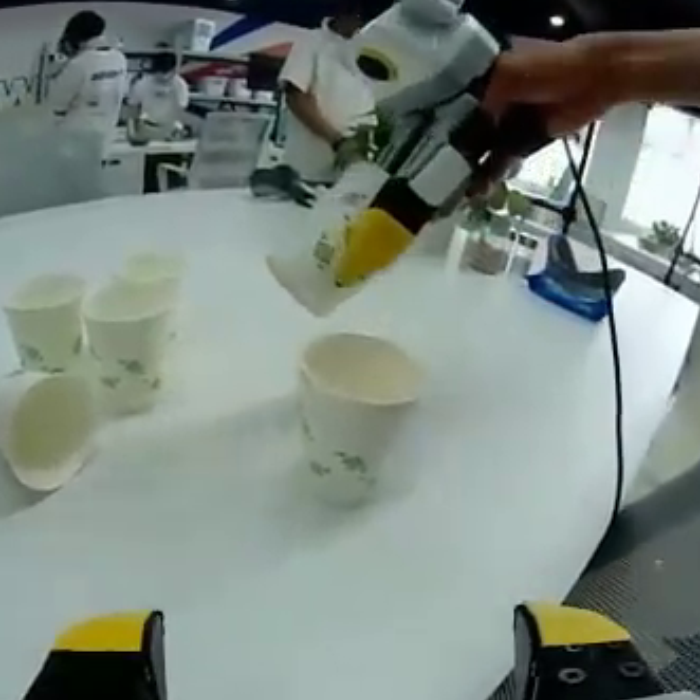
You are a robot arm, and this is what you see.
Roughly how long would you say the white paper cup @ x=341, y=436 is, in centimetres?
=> About 10.6 centimetres
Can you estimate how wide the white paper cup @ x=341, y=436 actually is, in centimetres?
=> About 5.7 centimetres
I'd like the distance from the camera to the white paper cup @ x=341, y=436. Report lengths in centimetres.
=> About 24.9 centimetres
